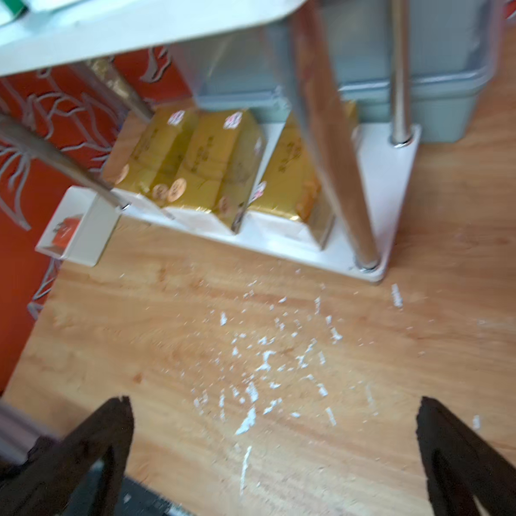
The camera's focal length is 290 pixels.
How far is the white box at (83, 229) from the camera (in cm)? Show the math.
Actual span ≈ 12.3 cm
Edges: (53, 214), (106, 242)
Span in the image = √((106 − 53)² + (242 − 214)²) = 60 px
Distance from the camera = focal length × actual span ÷ span in the image = 290 × 12.3 ÷ 60 = 59.5 cm
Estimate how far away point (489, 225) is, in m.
0.357
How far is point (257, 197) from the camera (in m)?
0.327
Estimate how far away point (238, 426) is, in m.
0.384
